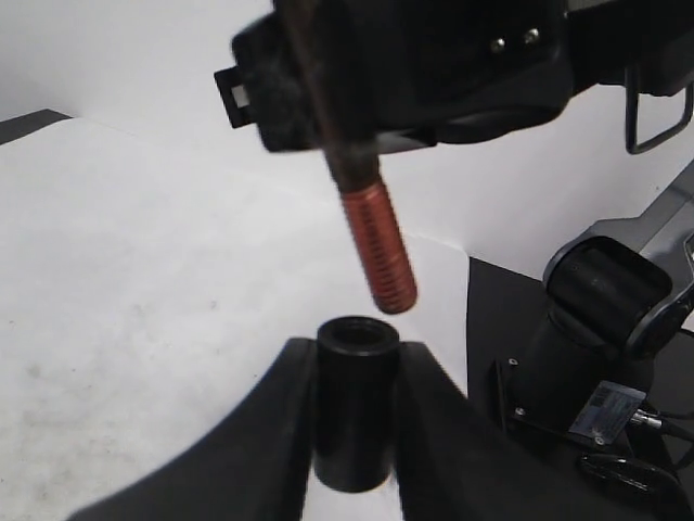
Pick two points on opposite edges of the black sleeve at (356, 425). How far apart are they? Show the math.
True span ≈ 3.6 cm
Endpoints: (355, 493), (359, 316)
Span in pixels = √((359 − 355)² + (493 − 316)²) = 177 px
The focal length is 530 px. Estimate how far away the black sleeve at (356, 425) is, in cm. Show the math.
Distance from the camera = focal length × true span ÷ span in pixels = 530 × 3.6 ÷ 177 = 10.8 cm
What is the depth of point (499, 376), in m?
0.504
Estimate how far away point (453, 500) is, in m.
0.063
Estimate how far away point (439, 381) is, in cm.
9.7
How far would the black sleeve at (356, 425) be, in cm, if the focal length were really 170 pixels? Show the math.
Distance from the camera = focal length × true span ÷ span in pixels = 170 × 3.6 ÷ 177 = 3.5 cm
